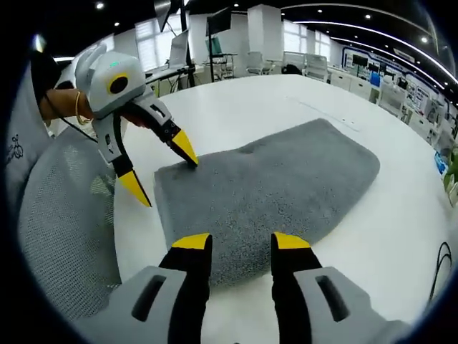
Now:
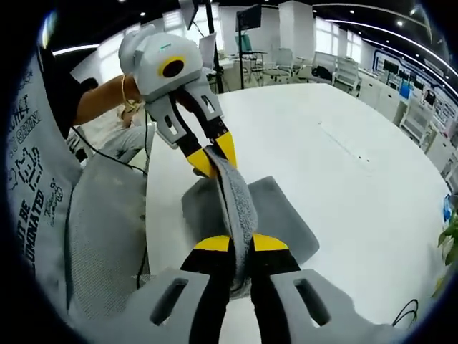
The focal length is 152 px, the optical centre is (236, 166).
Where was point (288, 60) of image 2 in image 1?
[257, 63]
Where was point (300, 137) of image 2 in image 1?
[280, 108]
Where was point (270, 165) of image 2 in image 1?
[254, 130]
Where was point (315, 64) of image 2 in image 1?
[284, 64]
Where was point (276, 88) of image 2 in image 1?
[250, 79]
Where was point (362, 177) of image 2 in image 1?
[352, 135]
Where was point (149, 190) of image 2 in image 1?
hidden
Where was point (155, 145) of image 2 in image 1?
[128, 133]
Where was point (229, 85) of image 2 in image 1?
hidden
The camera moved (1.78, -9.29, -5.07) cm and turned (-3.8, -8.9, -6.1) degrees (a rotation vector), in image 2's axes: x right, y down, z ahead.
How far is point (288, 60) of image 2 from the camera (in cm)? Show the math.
Same point in image 1: (257, 63)
Lens distortion: too large to triangulate
Estimated depth ≈ 268.9 cm
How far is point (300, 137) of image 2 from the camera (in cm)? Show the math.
Same point in image 1: (280, 108)
Lens distortion: too large to triangulate
Estimated depth ≈ 43.2 cm
